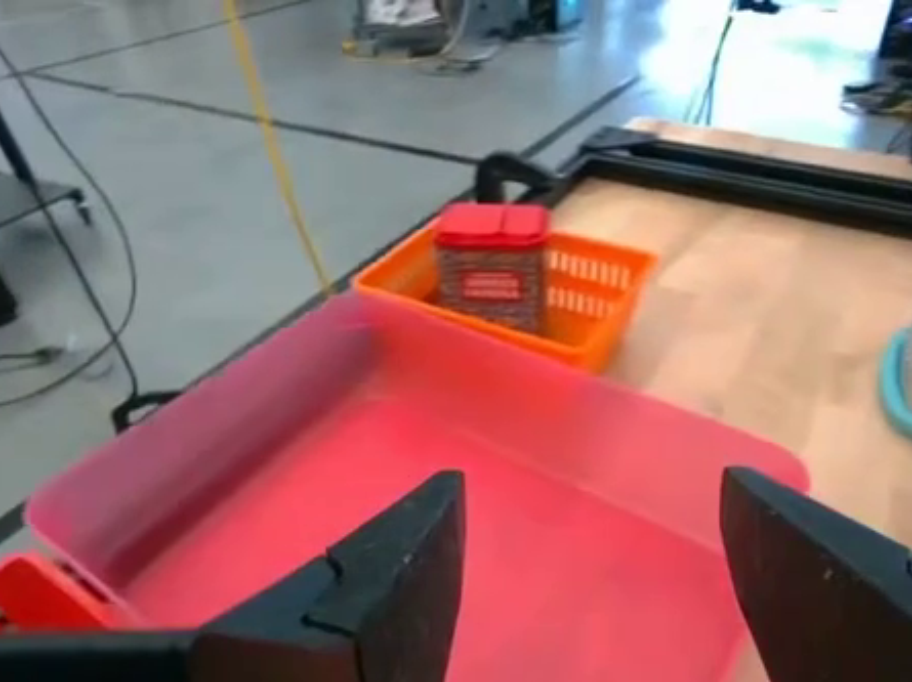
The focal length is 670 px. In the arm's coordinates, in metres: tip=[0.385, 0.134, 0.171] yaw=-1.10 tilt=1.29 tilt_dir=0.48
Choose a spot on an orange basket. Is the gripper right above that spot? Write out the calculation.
Orange basket: at (597, 273)
Where the gripper would land: below the picture
Error right in the picture ≈ 0.030 m
Error up in the picture ≈ 0.302 m
Picture right, in the arm's axes = (cos(yaw), sin(yaw)) = (cos(-1.10), sin(-1.10)) = (0.454, -0.891)
Picture up, in the arm's axes = (-sin(yaw), cos(yaw)) = (0.891, 0.454)
Move = error right × picture right + error up × picture up = 0.030 × (0.454, -0.891) + 0.302 × (0.891, 0.454) = (0.283, 0.110) m
Goal = tip + move = (0.385, 0.134) + (0.283, 0.110) = (0.668, 0.244) m
Distance to move = √(0.283² + 0.110²) = 0.304 m
Lined up (within 0.02 m)? 0.304 ≥ 0.02, so no
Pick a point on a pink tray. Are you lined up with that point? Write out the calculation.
Pink tray: at (380, 398)
Where the gripper would land: below the picture
Error right in the picture ≈ -0.100 m
Error up in the picture ≈ 0.227 m
Picture right, in the arm's axes = (cos(yaw), sin(yaw)) = (cos(-1.10), sin(-1.10)) = (0.454, -0.891)
Picture up, in the arm's axes = (-sin(yaw), cos(yaw)) = (0.891, 0.454)
Move = error right × picture right + error up × picture up = -0.100 × (0.454, -0.891) + 0.227 × (0.891, 0.454) = (0.157, 0.192) m
Goal = tip + move = (0.385, 0.134) + (0.157, 0.192) = (0.542, 0.326) m
Distance to move = √(0.157² + 0.192²) = 0.248 m
Lined up (within 0.02 m)? 0.248 ≥ 0.02, so no
